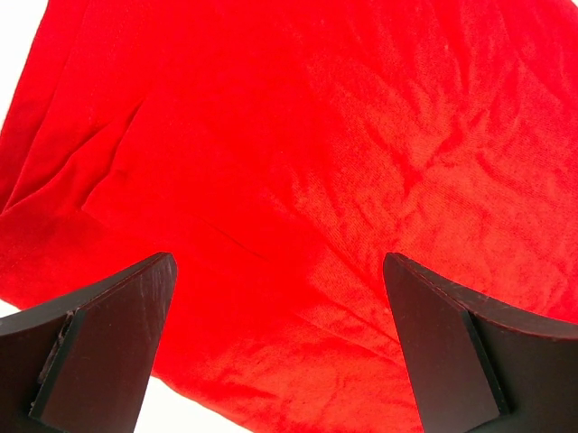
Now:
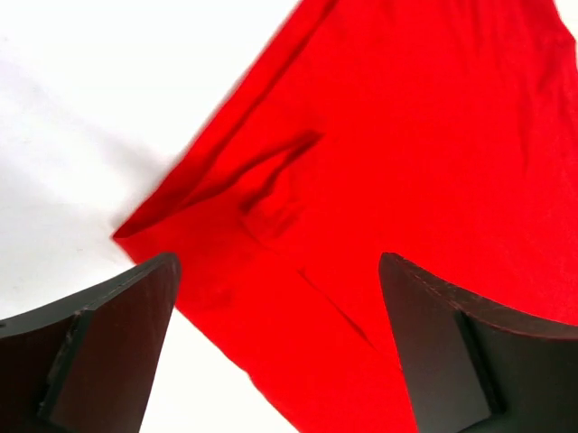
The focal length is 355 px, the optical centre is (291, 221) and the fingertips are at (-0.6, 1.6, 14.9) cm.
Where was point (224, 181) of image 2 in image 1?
[51, 168]
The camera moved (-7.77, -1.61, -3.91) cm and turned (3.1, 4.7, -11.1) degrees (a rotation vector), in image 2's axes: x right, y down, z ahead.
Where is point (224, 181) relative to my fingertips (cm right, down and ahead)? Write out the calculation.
In image 1: (51, 168)
Lens distortion: small
Corrected for the turn = (51, 168) rotated by (-3.1, -4.7, 11.1) degrees = (23, 135)
Parallax in x = 23 - 224 = -201 px
Pixels from centre = 23 - 291 = -268 px
Depth = (focal length * move right - pixels from centre * move ahead) / parallax = (355 * (-7.77) - (-268) * (-3.91)) / (-201) = (-2758.35 - 1047.88) / (-201) = -3806.23 / (-201) = 18.9 cm
Right of the camera = (x - centre x) * depth / focal length = (224 - 291) * 18.9 / 355 = -3.6 cm
Down from the camera = (y - centre y) * depth / focal length = (181 - 221) * 18.9 / 355 = -2.1 cm
From the fingertips = (right, down, depth) - fingertips = (-3.6, -2.1, 18.9) - (-0.6, 1.6, 14.9) = (-3.0, -3.7, 4.0) cm
Between the fingers? no
